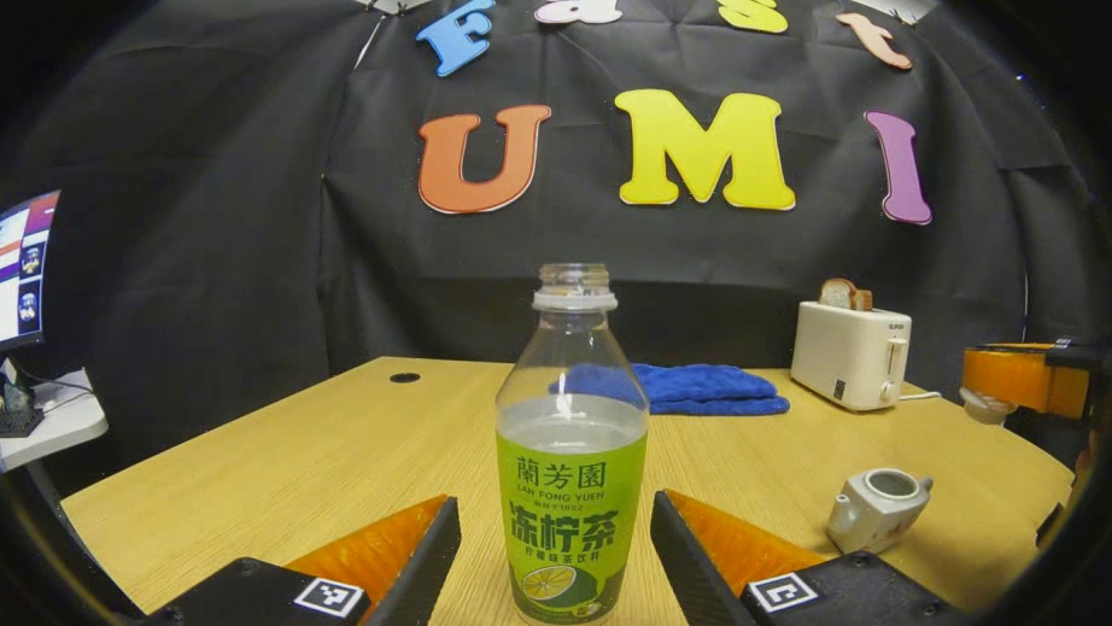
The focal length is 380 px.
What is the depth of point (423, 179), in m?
0.78
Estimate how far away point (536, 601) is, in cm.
14.7
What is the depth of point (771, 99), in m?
0.59
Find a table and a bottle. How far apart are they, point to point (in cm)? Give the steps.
Table: pixel (311, 472), depth ≈ 32.0 cm
Bottle: pixel (571, 451), depth ≈ 12.7 cm
Offset across the image ≈ 27.3 cm
Depth offset = 32.0 - 12.7 = 19.3 cm
Straight-line distance = √(offset across the image² + depth offset²) = √(27.3² + 19.3²) = 33.4 cm
